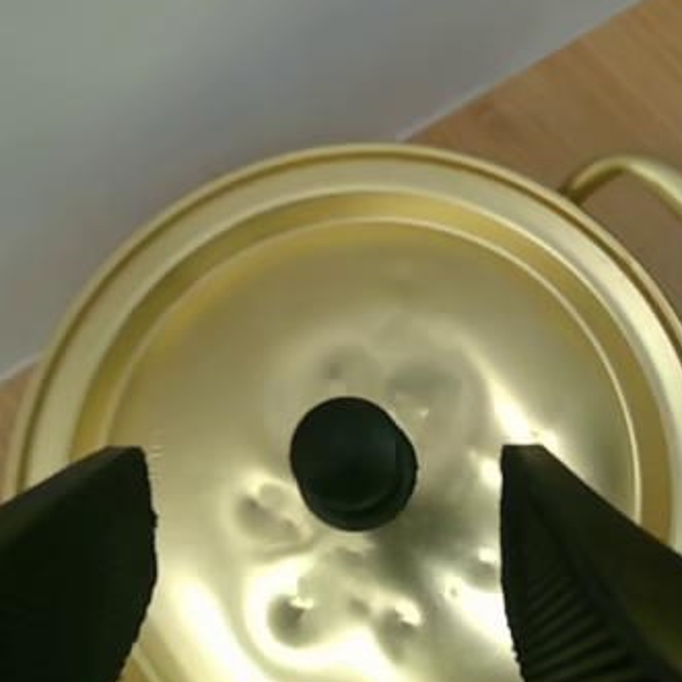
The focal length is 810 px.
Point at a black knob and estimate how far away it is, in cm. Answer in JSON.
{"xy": [351, 456], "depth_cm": 16.9}
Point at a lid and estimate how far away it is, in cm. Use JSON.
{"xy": [324, 343], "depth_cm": 20.6}
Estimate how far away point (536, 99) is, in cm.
30.8
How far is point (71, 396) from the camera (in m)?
0.20
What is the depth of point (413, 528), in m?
0.19
